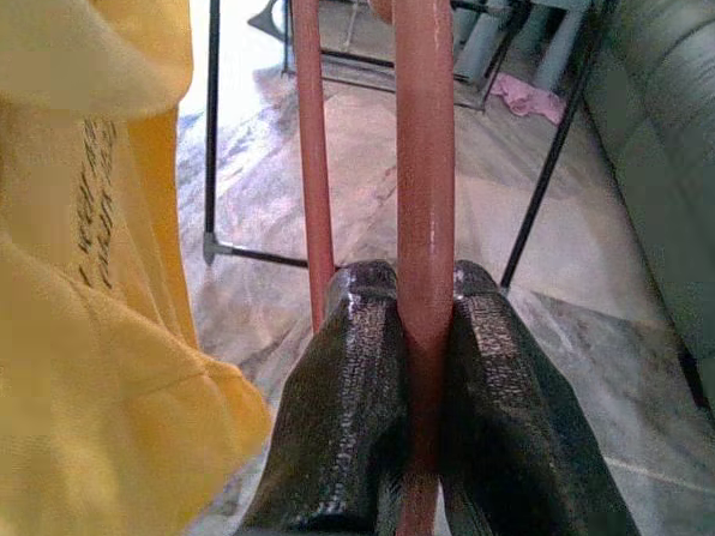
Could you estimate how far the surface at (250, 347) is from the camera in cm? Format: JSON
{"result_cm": 84.6}
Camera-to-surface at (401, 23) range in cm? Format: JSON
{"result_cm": 7.4}
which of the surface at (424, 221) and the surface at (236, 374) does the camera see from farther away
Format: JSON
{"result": "surface at (236, 374)"}
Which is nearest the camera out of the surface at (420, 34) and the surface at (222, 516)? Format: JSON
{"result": "surface at (420, 34)"}
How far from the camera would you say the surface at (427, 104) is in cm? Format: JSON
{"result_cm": 7.2}
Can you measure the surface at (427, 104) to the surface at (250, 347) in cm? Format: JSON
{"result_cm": 81.4}
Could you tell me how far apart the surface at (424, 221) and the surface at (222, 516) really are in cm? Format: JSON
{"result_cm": 73.6}
